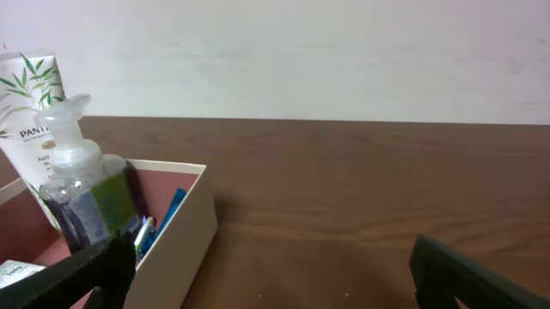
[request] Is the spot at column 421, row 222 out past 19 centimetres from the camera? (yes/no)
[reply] yes
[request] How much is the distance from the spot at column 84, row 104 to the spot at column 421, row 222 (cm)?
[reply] I'd say 38.8 centimetres.
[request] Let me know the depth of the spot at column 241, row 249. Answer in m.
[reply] It's about 0.313 metres away.
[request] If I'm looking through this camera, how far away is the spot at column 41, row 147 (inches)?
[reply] 10.4 inches.
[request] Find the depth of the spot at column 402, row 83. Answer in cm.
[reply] That's 54.7 centimetres.
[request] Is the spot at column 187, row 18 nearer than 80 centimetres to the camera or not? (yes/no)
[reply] yes
